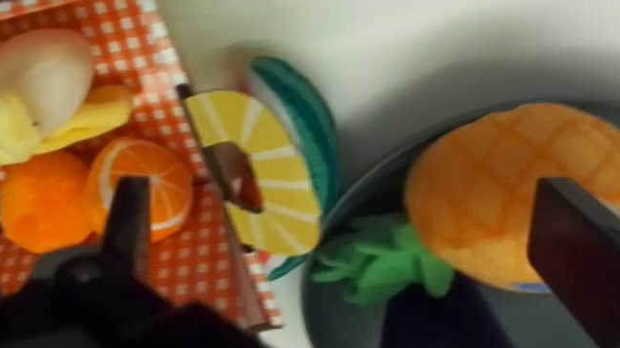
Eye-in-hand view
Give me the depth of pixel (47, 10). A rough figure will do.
Its depth is about 34 centimeters.
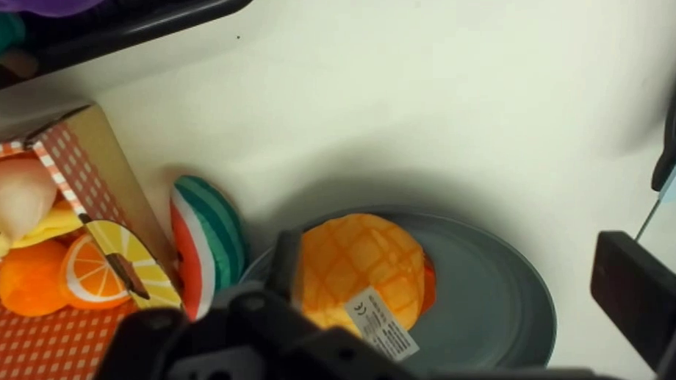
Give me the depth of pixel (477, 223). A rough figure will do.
Its depth is about 41 centimeters.
